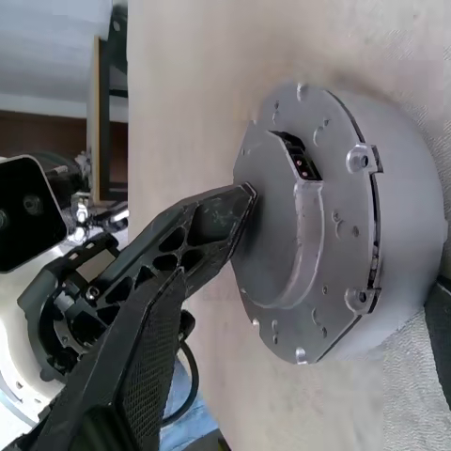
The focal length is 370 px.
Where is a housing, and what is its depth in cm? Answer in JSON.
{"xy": [395, 188], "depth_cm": 8.2}
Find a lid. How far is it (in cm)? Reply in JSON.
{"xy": [337, 215], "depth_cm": 9.2}
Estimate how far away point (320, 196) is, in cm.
9.9
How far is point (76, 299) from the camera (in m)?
0.138
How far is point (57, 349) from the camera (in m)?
0.148
